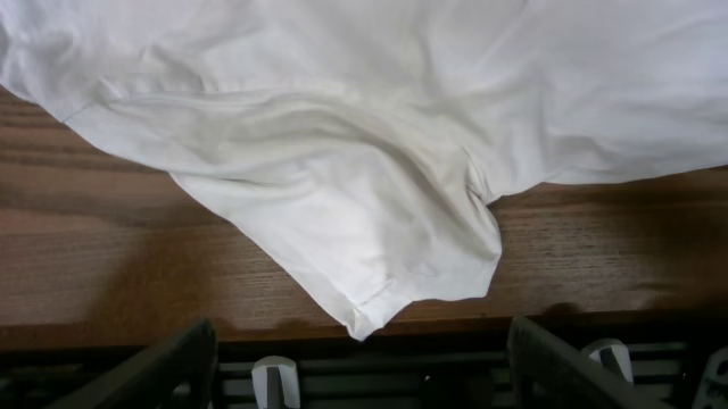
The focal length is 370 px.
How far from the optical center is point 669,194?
21.2cm

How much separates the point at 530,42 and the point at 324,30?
0.102m

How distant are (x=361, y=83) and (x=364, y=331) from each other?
0.149 m

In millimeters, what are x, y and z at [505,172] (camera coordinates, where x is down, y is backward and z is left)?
(-19, -205, -78)

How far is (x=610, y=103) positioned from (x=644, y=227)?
0.265 ft

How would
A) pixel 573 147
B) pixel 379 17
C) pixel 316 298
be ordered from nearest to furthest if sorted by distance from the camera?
pixel 379 17 < pixel 573 147 < pixel 316 298

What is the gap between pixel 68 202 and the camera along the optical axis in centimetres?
20.6

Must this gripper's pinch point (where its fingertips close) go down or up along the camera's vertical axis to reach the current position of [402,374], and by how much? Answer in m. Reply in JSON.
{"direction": "down", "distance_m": 0.071}

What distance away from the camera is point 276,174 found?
0.203 meters

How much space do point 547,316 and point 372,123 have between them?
16.8 cm

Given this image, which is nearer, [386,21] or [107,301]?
[386,21]

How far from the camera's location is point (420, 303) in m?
0.233

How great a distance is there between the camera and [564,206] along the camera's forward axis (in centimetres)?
21.3

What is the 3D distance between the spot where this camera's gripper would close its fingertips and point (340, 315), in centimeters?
14.2

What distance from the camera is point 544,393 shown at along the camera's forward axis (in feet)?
0.267

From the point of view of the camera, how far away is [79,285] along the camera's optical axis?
8.83 inches

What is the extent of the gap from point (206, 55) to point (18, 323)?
212 mm

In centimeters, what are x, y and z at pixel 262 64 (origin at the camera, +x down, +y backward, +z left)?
(-7.1, -18.4, 5.1)

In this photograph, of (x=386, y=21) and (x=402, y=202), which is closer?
(x=386, y=21)

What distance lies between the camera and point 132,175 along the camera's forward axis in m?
0.202

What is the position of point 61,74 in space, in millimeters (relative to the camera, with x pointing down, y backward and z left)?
(-66, -183, 152)

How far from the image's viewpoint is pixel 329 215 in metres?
0.211

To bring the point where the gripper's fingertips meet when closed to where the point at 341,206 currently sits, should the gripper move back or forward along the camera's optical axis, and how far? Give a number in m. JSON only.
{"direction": "forward", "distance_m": 0.115}

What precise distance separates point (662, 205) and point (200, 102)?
26.5 centimetres

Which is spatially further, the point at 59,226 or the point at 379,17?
the point at 59,226

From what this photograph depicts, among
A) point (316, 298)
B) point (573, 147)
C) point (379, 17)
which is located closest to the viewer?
point (379, 17)

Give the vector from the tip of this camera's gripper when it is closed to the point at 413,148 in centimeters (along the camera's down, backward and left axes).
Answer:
(-6.5, -10.4, -2.7)
